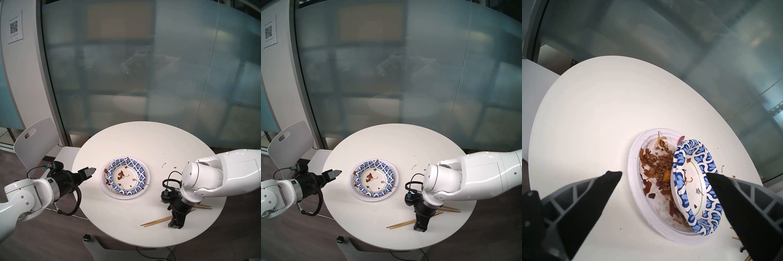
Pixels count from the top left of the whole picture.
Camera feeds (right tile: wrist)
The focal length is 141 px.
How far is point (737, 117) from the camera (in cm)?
103.9
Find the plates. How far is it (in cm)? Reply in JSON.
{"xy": [676, 178], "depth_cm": 21.0}
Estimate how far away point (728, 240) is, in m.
0.30
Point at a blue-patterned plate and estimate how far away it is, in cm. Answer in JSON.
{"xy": [693, 185], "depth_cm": 31.7}
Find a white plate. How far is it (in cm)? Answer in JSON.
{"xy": [633, 171], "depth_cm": 24.0}
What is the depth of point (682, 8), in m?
0.60
